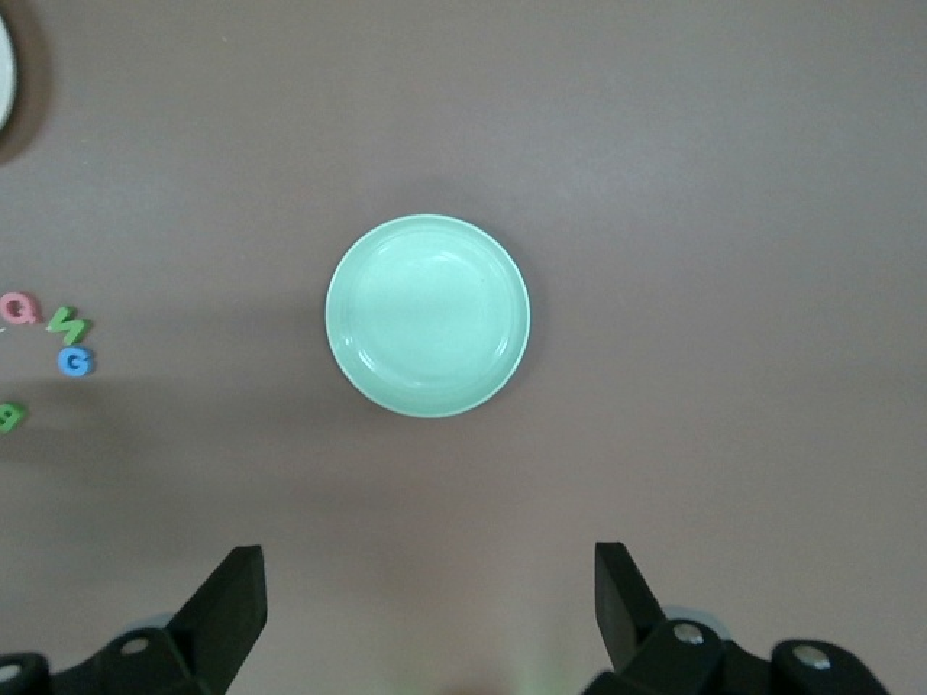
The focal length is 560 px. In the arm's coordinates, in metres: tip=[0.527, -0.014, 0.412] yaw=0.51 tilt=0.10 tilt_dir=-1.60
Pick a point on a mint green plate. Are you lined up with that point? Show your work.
Mint green plate: pixel (426, 307)
Where the gripper would land: (472, 328)
Gap right in the image ≈ -0.046 m
Gap up in the image ≈ 0.021 m
Image right, in the arm's axes = (cos(yaw), sin(yaw)) = (cos(0.51), sin(0.51)) = (0.873, 0.488)
Image up, in the arm's axes = (-sin(yaw), cos(yaw)) = (-0.488, 0.873)
Move = gap right × image right + gap up × image up = -0.046 × (0.873, 0.488) + 0.021 × (-0.488, 0.873) = (-0.050, -0.004) m
Goal = tip + move = (0.527, -0.014) + (-0.050, -0.004) = (0.477, -0.018) m
Length of the move = √((-0.050)² + (-0.004)²) = 0.050 m
Lined up (within 0.02 m)? 0.050 ≥ 0.02, so no
